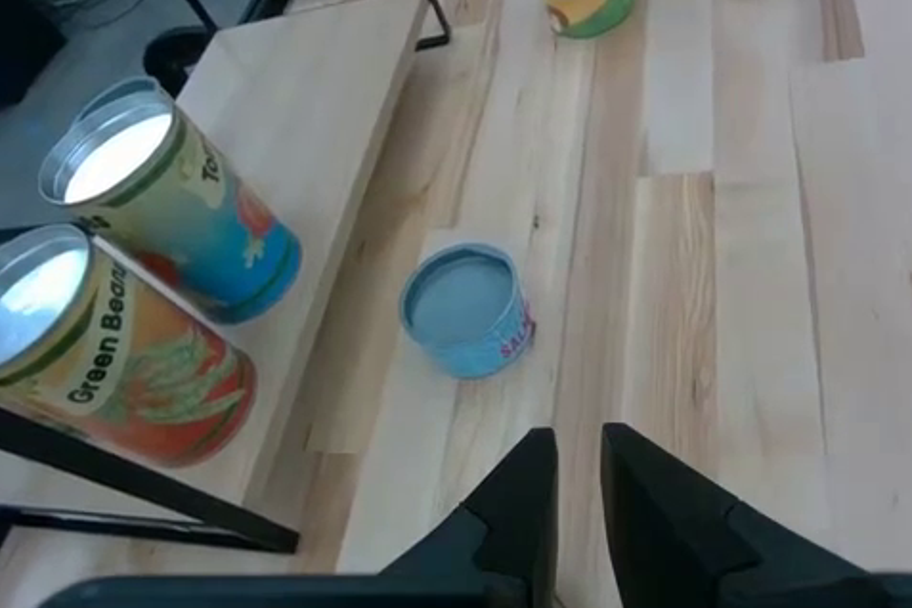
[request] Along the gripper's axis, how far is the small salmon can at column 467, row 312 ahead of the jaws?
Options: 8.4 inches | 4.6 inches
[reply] 8.4 inches
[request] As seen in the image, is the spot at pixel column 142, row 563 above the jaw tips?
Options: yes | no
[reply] no
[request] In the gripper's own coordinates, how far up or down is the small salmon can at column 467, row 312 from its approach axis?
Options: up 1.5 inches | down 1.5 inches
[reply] down 1.5 inches
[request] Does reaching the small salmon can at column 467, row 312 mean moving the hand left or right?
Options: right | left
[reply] left
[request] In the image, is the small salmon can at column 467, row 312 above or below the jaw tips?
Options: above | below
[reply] above
